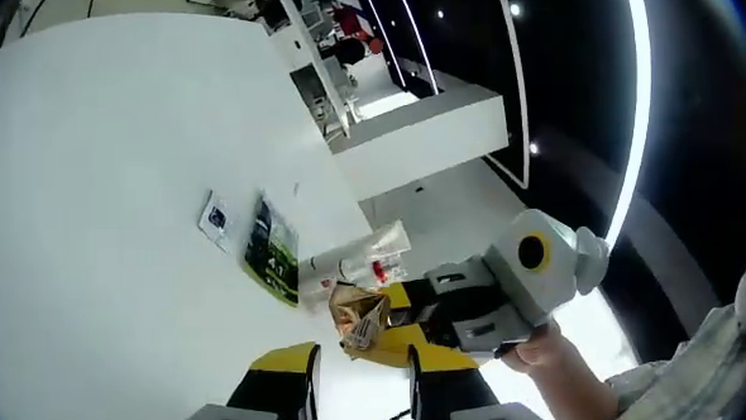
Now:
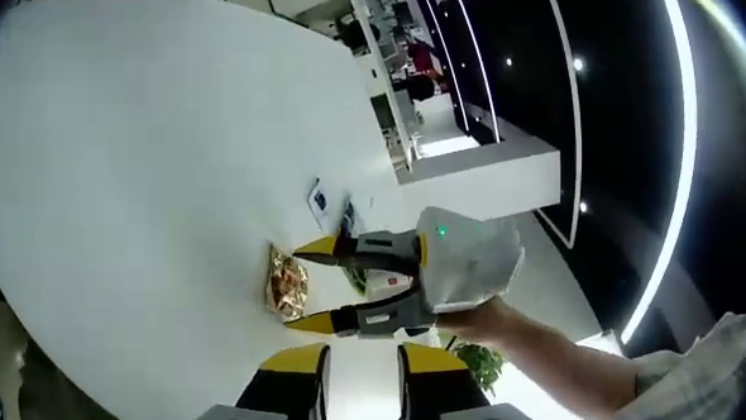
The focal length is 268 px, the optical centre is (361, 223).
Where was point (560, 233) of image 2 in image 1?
[513, 175]
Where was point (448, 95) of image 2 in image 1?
[380, 54]
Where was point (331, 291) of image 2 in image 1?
[253, 319]
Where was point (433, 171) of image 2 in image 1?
[372, 133]
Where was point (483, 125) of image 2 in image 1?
[420, 79]
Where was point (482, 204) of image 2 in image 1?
[428, 158]
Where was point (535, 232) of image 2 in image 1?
[487, 176]
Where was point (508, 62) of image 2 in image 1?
[440, 15]
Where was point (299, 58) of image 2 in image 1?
[180, 52]
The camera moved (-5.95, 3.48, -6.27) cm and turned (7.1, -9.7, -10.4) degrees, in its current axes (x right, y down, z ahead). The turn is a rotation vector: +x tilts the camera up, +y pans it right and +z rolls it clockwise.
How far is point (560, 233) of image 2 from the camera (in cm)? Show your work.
Match in image 1: (513, 175)
Lens distortion: too large to triangulate
Estimated depth ≈ 283.7 cm
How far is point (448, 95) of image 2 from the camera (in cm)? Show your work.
Match in image 1: (380, 54)
Lens distortion: too large to triangulate
Estimated depth ≈ 579.0 cm
